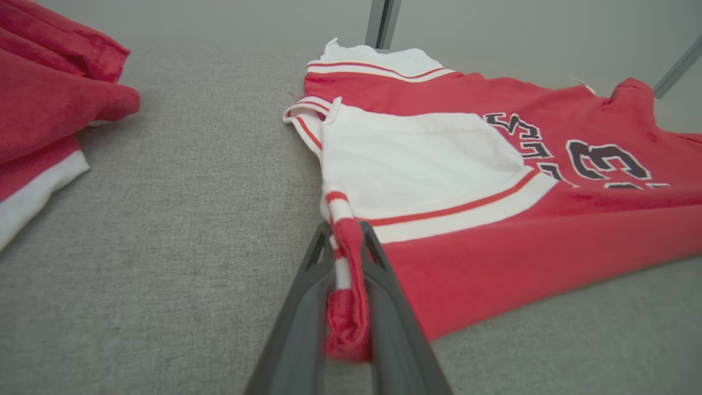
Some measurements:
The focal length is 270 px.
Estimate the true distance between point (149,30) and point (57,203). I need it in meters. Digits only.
0.613
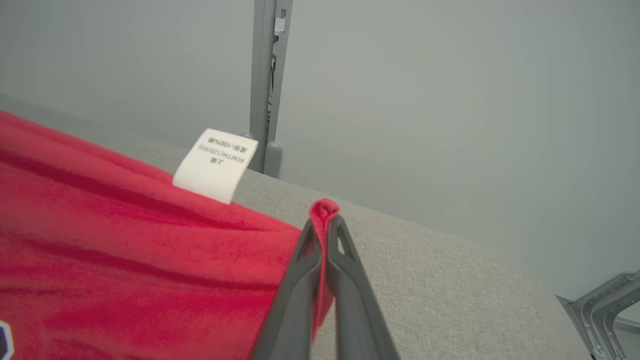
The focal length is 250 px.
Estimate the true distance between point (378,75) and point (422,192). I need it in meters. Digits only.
0.273
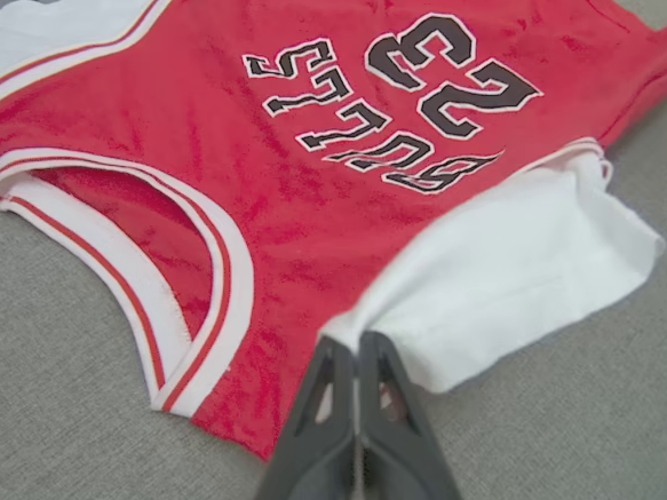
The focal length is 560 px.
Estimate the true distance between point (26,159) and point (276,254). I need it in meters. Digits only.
0.127
